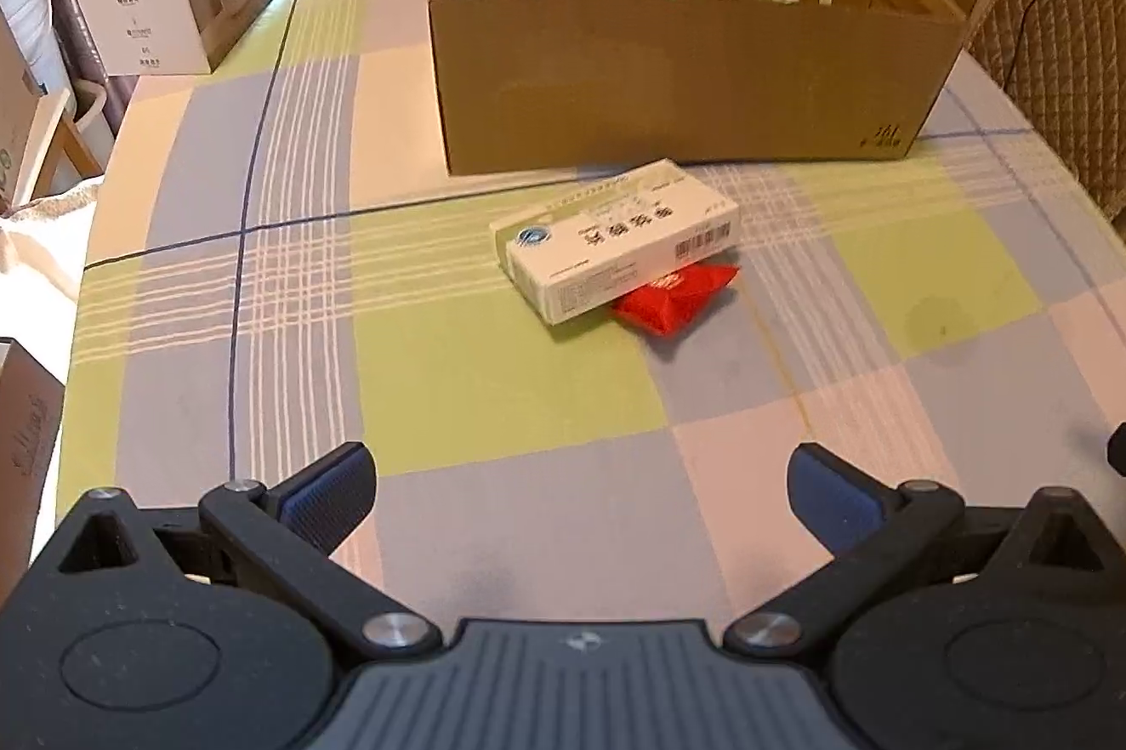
Is the red packet narrow enough for the fingers, given they open to 60 mm? Return JSON. Answer: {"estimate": true}
Within the camera frame, is the open cardboard box @ (692,86) situated up or down from the white medicine box @ (619,247)? Return JSON. Answer: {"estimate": "up"}
quick one: in the image, would the red packet go down or up to get to the open cardboard box @ (692,86)? Return JSON. Answer: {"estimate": "up"}
